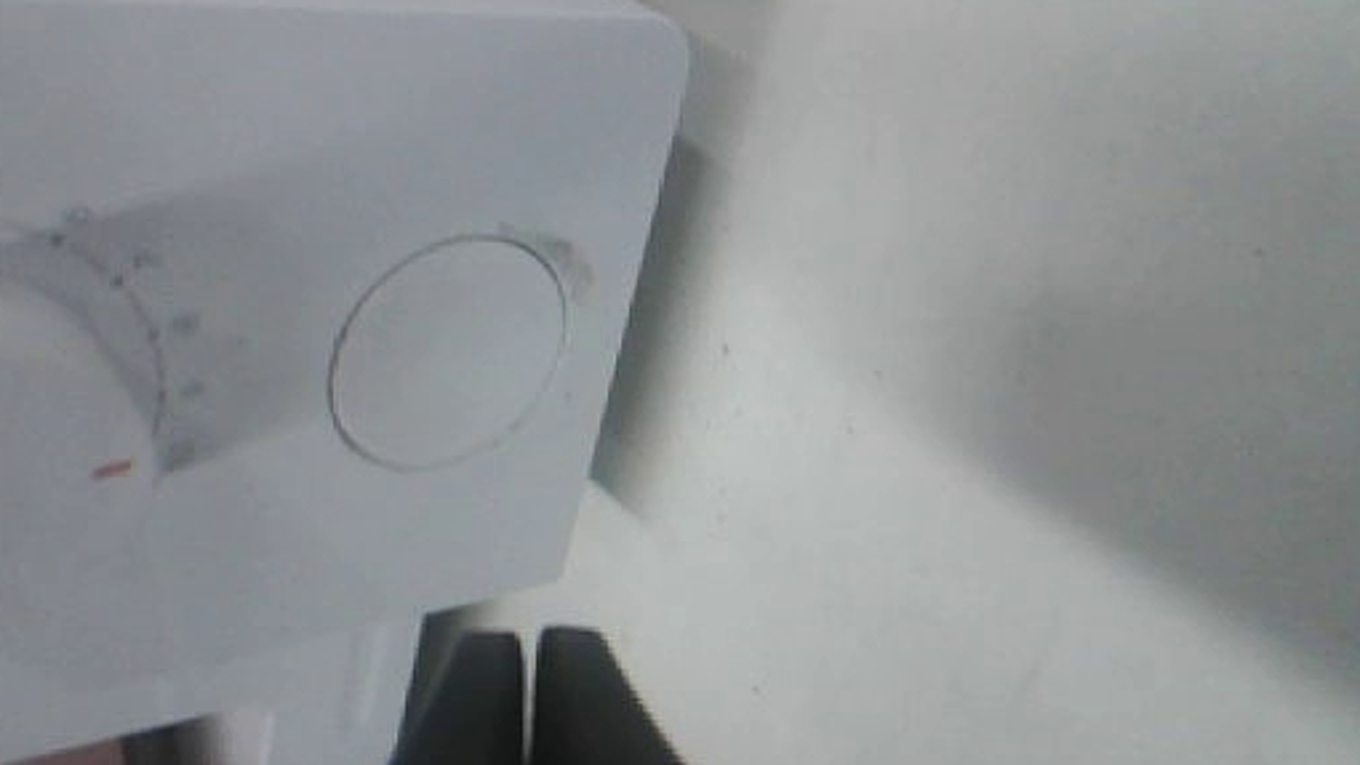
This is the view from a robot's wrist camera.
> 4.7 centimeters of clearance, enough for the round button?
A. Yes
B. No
A.
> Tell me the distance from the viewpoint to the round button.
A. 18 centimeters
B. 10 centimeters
A.
